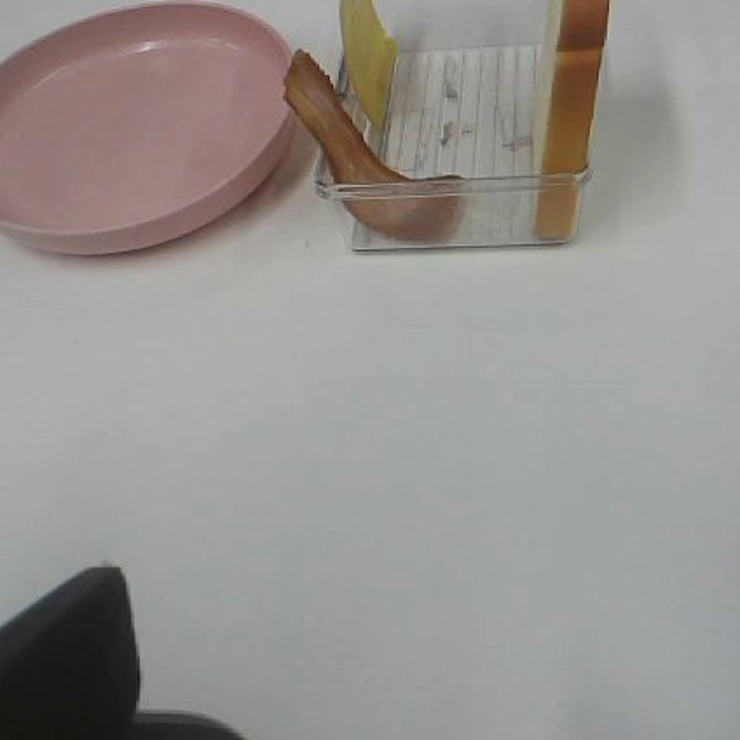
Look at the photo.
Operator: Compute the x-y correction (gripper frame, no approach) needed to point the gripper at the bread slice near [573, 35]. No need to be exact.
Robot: Right 6 cm, then up 8 cm.
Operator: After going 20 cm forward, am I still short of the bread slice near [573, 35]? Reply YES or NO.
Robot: YES.
